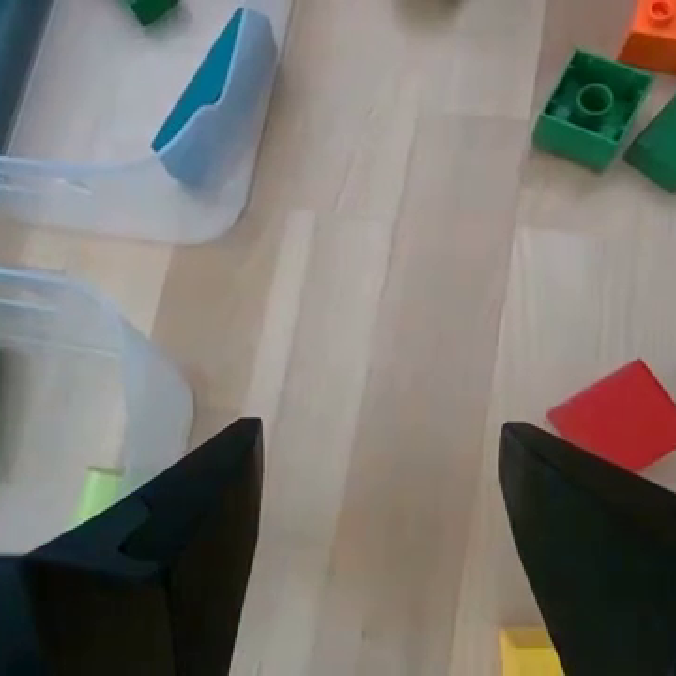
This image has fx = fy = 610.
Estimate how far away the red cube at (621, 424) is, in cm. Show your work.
Actual size ≈ 3.0 cm
Endpoints: (596, 383), (646, 465)
Size in pixels = sqrt((646 - 596)^2 + (465 - 383)^2) = 96 px
Depth = focal length * actual size / size in pixels = 610 * 3.0 / 96 = 19.1 cm
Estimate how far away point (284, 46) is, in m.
0.282
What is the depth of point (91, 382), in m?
0.260
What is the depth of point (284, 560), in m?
0.232
